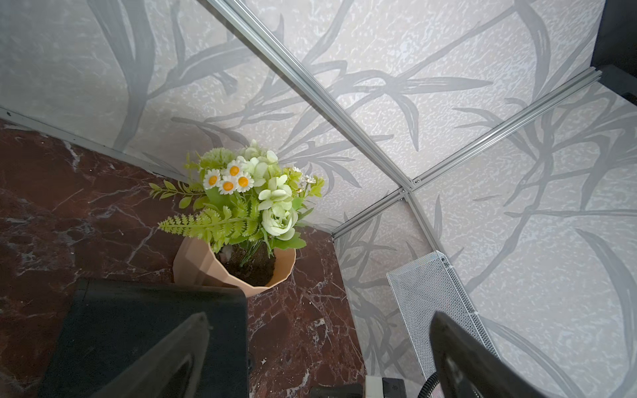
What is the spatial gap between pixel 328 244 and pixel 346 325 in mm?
291

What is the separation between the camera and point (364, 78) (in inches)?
20.23

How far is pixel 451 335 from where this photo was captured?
79 mm

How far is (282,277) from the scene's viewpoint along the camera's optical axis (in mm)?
432

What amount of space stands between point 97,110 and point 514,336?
3.564 feet

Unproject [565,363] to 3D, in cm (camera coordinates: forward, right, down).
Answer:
(52.3, 58.4, 36.4)

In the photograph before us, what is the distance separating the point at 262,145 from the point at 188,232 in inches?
15.39

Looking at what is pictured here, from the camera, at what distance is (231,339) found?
0.294 meters

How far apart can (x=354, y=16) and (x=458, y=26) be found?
0.771 ft

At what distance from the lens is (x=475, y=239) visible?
2.312 ft

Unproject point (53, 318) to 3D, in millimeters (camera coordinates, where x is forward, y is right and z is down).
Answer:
(311, -368, 157)

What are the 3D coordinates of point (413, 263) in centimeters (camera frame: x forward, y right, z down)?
(74.0, 32.0, 20.3)

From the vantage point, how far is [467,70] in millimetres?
557

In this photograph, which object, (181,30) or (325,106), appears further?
(325,106)

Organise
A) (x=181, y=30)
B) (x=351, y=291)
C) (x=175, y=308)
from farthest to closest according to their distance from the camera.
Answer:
(x=351, y=291) → (x=181, y=30) → (x=175, y=308)

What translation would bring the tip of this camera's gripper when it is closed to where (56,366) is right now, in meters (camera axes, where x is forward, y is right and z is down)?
(0.086, -0.213, 0.079)

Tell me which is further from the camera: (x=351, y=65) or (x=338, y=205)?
(x=338, y=205)

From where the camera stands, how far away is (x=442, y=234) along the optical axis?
2.526 feet

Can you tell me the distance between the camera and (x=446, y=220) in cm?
77.6

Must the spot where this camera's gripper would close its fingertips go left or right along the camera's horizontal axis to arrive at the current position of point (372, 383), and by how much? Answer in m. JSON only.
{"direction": "right", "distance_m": 0.065}

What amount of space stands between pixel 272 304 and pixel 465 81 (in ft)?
2.440

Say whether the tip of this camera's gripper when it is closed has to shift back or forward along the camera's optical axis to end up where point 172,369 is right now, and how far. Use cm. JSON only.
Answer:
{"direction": "back", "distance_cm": 2.1}

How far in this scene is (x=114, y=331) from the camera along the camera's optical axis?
21.7cm

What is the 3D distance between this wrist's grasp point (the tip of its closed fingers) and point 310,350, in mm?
614

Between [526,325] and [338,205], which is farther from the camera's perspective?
[338,205]

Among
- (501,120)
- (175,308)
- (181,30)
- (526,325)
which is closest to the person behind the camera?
(175,308)

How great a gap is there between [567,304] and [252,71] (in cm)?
89.2
